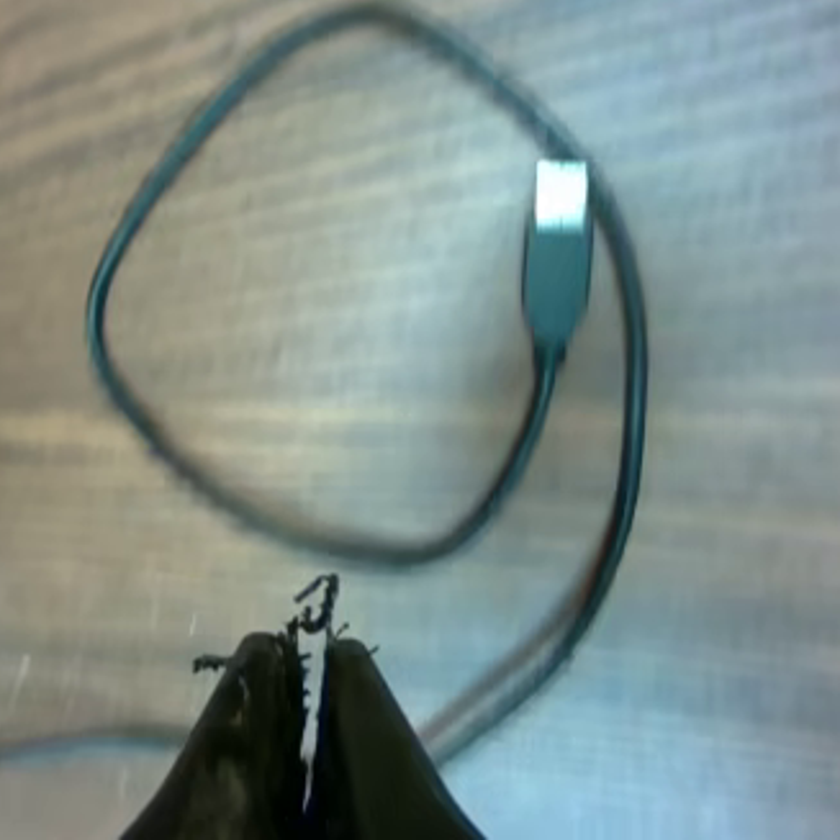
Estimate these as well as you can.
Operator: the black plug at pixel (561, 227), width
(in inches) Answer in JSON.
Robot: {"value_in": 0.6}
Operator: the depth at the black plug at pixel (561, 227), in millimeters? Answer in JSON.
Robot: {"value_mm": 209}
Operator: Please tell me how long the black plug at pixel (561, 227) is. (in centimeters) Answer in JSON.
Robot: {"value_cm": 4.9}
